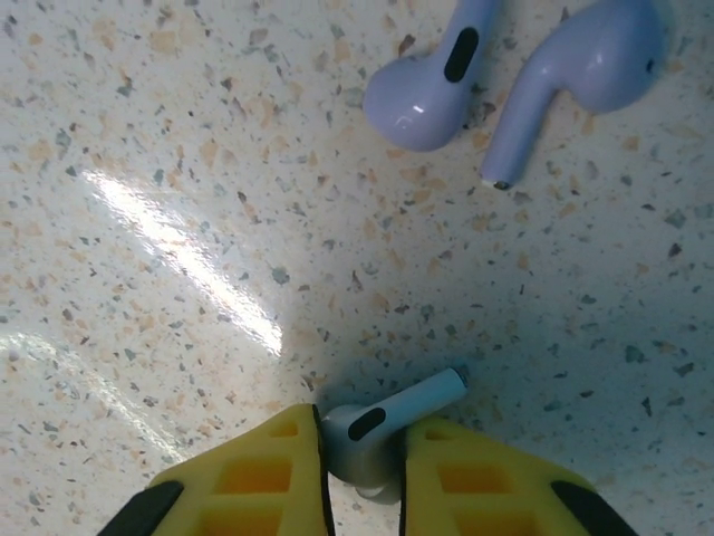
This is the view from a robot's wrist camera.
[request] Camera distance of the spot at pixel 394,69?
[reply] 2.7 inches
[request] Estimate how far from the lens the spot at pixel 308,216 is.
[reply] 3.3 inches
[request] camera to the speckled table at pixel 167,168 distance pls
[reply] 3.4 inches
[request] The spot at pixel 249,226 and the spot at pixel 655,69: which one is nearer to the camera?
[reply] the spot at pixel 655,69
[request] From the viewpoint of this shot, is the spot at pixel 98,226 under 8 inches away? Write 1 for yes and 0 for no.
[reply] 1
